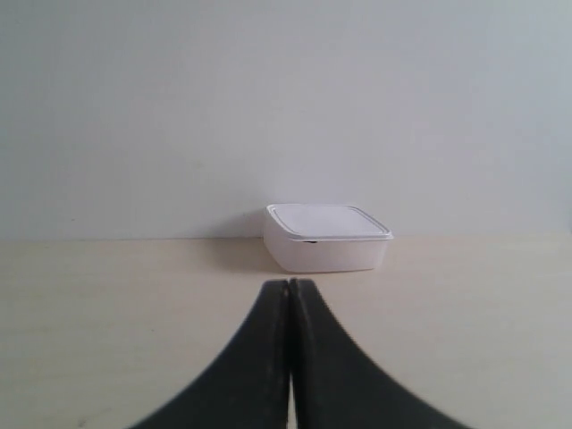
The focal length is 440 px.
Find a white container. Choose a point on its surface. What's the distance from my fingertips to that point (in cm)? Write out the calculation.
Where the fingertips would meet: at (290, 311), depth: about 12.0 cm
White container: at (308, 237), depth: about 62.0 cm
Ahead = object depth - fingertip depth = 62.0 - 12.0 = 50.0 cm
Right of the fingertips: about 3.3 cm
Down from the fingertips: about 2.8 cm
Distance = sqrt(ahead^2 + right^2 + down^2) = sqrt(50.0^2 + 3.3^2 + 2.8^2) = 50.2 cm
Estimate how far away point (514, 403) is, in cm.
44.7
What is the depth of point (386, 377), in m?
0.073
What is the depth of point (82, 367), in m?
0.411
